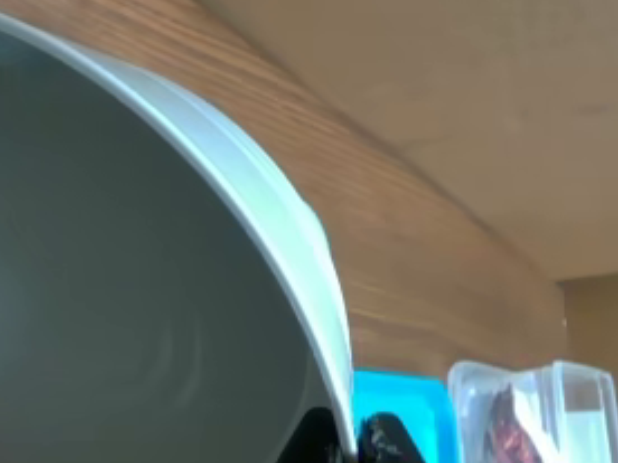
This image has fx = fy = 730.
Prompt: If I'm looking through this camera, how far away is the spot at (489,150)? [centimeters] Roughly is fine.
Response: Roughly 67 centimeters from the viewpoint.

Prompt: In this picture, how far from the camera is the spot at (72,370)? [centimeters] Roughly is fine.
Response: Depth: 14 centimeters.

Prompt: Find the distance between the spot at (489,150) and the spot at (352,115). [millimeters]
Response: The distance is about 155 millimeters.

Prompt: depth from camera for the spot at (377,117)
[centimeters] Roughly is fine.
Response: Approximately 60 centimeters.

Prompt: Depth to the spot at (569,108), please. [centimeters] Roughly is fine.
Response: It's roughly 58 centimeters from the lens.

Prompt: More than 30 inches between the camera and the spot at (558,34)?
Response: no

